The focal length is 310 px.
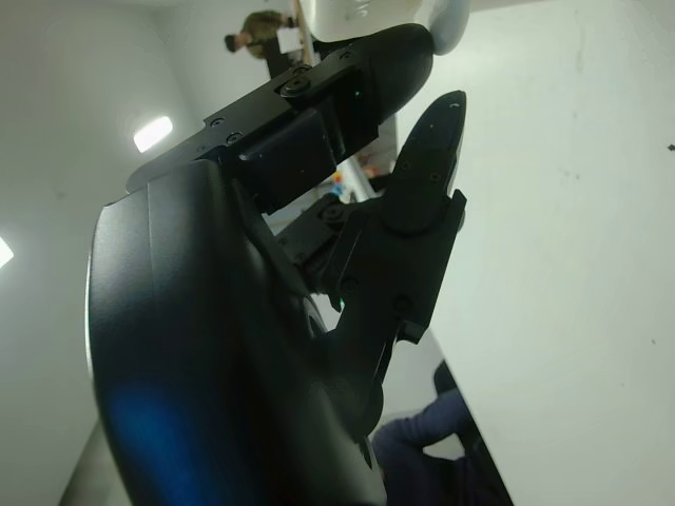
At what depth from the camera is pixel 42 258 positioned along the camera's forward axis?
2.362 metres

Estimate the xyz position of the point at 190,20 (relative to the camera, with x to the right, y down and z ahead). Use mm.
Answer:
(-1653, -2661, 3693)

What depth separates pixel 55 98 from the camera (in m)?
2.553

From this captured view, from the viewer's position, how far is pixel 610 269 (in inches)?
8.61

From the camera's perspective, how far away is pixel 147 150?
137.11 inches

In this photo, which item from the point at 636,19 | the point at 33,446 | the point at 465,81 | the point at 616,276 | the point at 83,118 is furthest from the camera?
the point at 83,118

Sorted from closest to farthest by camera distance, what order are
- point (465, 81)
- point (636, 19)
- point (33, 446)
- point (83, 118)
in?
point (636, 19), point (465, 81), point (33, 446), point (83, 118)

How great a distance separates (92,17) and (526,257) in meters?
4.189

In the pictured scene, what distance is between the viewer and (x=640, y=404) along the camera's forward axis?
0.702ft

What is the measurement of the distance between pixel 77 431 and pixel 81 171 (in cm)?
218.5

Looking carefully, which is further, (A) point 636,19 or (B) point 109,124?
(B) point 109,124

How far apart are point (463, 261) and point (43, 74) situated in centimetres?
351.1

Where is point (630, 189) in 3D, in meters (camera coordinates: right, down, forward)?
(0.186, -0.034, 0.191)

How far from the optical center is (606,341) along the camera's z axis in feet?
0.771

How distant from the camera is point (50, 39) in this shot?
2.517m

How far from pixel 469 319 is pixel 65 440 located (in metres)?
3.290

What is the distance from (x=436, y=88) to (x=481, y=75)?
0.111 meters

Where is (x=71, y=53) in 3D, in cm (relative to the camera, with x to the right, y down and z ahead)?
(-228.3, -169.0, 270.5)

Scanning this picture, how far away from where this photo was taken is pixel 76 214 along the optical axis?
8.714ft

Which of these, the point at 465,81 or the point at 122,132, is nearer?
the point at 465,81

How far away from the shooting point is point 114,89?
3.128 metres

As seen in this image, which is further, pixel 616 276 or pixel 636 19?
pixel 616 276

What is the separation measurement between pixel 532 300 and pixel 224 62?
4.461 meters
